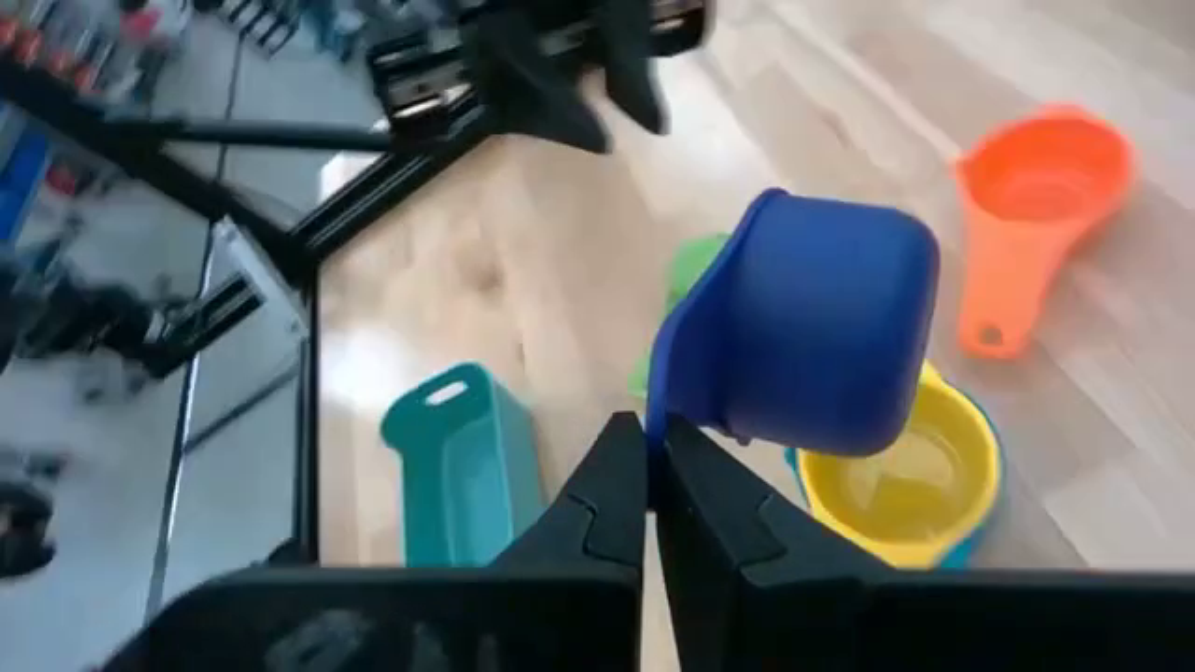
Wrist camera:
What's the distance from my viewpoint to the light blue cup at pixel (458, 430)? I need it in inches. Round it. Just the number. 18
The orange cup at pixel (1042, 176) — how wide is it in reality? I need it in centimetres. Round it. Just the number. 6
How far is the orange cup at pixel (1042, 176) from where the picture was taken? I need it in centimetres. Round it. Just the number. 33
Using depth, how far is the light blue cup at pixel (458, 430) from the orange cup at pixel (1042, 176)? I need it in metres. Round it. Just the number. 0.41
